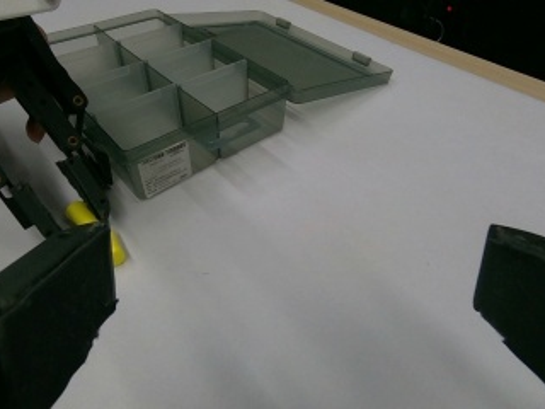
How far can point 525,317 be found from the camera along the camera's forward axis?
79 mm

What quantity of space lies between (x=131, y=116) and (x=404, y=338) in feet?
0.698

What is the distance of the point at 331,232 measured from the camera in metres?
0.227

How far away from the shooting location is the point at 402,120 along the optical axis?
0.317m

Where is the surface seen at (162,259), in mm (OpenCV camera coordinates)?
(-62, 31, 207)

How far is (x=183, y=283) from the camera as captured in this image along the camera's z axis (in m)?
0.197

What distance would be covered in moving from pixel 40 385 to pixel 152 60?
0.273 metres

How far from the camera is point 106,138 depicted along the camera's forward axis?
217 millimetres

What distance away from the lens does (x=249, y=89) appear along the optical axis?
29.8 centimetres

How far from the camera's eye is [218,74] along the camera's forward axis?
0.908 feet

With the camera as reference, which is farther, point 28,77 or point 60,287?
point 28,77

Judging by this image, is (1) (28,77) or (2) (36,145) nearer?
(1) (28,77)

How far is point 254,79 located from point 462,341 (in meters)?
0.224

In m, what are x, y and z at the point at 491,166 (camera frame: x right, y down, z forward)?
(0.161, -0.028, 0.278)

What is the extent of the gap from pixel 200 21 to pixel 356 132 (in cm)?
27.3

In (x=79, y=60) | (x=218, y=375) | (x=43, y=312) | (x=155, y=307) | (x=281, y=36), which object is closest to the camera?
(x=43, y=312)

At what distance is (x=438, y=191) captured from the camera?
0.257m

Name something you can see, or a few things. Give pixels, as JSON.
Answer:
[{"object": "grey see-through compartment box", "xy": [177, 87]}]
